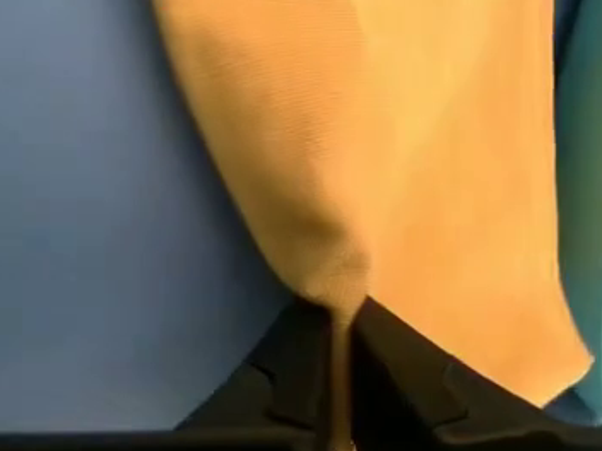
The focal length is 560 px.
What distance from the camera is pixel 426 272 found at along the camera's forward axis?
0.463ft

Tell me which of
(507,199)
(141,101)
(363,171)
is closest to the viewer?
(141,101)

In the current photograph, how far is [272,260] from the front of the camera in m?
0.111

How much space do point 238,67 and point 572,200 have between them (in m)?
0.127

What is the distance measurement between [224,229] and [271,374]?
0.043 metres

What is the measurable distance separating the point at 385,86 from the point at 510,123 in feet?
0.185

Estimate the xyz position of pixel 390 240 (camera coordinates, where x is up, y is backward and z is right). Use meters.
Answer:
(-0.003, -0.129, 0.020)

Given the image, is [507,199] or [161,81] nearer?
[161,81]

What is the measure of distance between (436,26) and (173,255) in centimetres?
8.3

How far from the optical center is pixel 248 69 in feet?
0.306

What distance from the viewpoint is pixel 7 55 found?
72mm

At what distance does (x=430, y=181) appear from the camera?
140 mm

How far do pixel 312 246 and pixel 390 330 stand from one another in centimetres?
2.7

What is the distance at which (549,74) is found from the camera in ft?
0.552

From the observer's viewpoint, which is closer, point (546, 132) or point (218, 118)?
point (218, 118)

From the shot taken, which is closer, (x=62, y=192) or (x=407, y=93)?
(x=62, y=192)

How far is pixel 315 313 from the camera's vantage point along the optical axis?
0.094 metres

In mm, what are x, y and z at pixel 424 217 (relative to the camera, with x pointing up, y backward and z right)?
(2, -139, 31)

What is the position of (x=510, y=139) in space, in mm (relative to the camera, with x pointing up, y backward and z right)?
(25, -159, 59)

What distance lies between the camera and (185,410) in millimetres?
111

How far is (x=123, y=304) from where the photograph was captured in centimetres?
9.5

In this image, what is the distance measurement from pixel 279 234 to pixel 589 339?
122mm

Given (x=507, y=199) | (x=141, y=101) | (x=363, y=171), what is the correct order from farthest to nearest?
(x=507, y=199), (x=363, y=171), (x=141, y=101)
